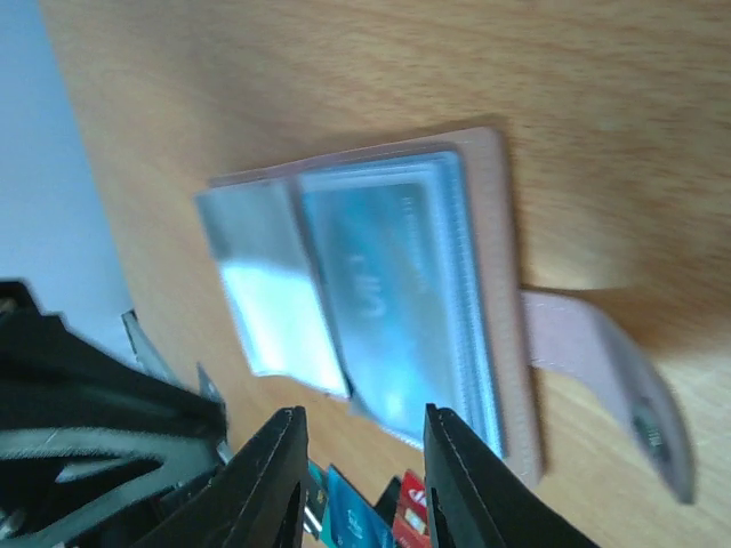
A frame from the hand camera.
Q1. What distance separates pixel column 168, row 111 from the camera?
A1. approximately 249 mm

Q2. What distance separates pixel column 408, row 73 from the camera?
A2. approximately 116 mm

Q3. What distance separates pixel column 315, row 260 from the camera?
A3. approximately 160 mm

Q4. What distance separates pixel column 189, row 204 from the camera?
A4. approximately 279 mm

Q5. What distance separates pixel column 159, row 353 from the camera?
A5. approximately 563 mm

